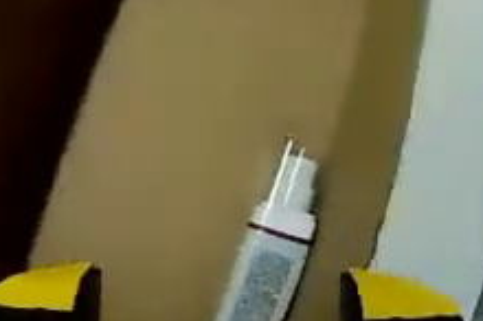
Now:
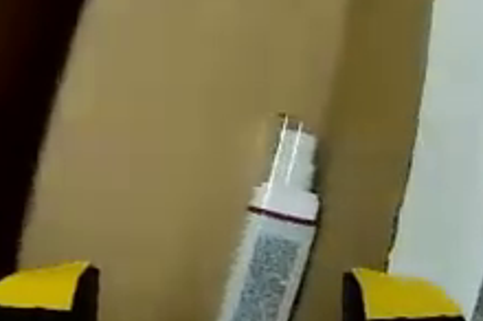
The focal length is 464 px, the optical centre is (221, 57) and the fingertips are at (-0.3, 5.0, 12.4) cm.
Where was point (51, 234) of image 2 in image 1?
[63, 236]
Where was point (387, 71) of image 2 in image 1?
[380, 100]
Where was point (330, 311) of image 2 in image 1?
[323, 317]
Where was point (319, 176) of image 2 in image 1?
[317, 199]
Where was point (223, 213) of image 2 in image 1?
[225, 229]
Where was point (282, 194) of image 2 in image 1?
[280, 213]
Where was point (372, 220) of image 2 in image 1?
[357, 236]
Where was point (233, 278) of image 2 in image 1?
[229, 290]
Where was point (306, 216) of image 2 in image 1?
[301, 235]
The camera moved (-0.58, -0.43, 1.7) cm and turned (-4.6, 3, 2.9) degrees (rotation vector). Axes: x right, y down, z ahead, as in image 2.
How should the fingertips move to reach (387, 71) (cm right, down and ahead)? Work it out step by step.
In image 1: (380, 100)
Lens distortion: small
Corrected for the turn = (380, 100) rotated by (4.6, -3, -2.9) degrees = (354, 55)
Disparity in x = 354 - 387 = -33 px
Pixels from centre = 354 - 221 = 133 px
Depth = (focal length * move right - pixels from centre * move ahead) / disparity = (464 * (-0.58) - 133 * 1.7) / (-33) = (-269.12 - 226.1) / (-33) = -495.22 / (-33) = 15.0 cm
Right of the camera ~ 5.6 cm
Down from the camera ~ 0.5 cm
Offset = (right, down, depth) - fingertips = (5.6, 0.5, 15.0) - (-0.3, 5.0, 12.4) = (5.9, -4.5, 2.6) cm
Between the fingers? no
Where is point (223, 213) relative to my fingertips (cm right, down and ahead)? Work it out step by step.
In image 1: (225, 229)
Lens distortion: too large to triangulate
Depth ~ 19.7 cm
Right of the camera ~ 0.1 cm
Down from the camera ~ 6.8 cm
Offset = (right, down, depth) - fingertips = (0.1, 6.8, 19.7) - (-0.3, 5.0, 12.4) = (0.4, 1.8, 7.3) cm
Between the fingers? no
